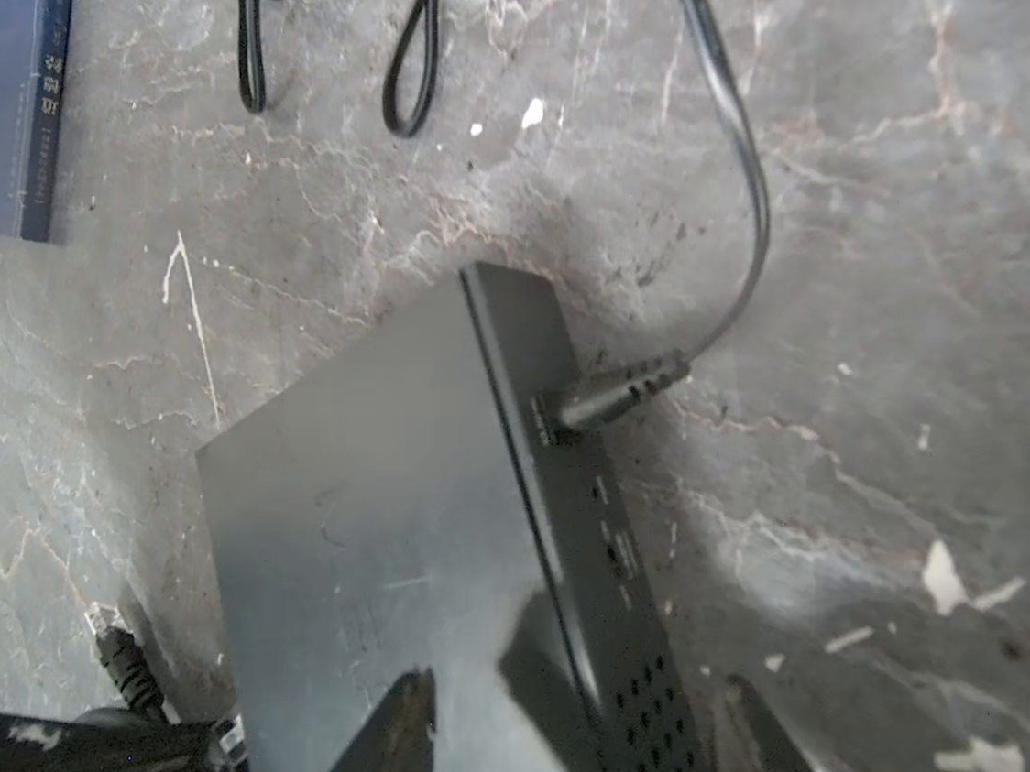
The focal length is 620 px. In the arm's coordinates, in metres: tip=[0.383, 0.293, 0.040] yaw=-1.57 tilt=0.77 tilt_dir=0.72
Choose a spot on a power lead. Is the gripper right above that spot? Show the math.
Power lead: pixel (620, 396)
Spot straight below the gripper: (572, 699)
Offset right in the image: about 0.005 m
Offset up in the image: about 0.044 m
Image right, in the arm's axes = (cos(yaw), sin(yaw)) = (cos(-1.57), sin(-1.57)) = (0.001, -1.000)
Image up, in the arm's axes = (-sin(yaw), cos(yaw)) = (1.000, 0.001)
Move = offset right * image right + offset up * image up = 0.005 * (0.001, -1.000) + 0.044 * (1.000, 0.001) = (0.044, -0.005) m
New position = tip + move = (0.383, 0.293) + (0.044, -0.005) = (0.427, 0.288) m
Distance to move = sqrt(0.044^2 + (-0.005)^2) = 0.044 m
Lined up (within 0.02 m)? 0.044 >= 0.02, so no
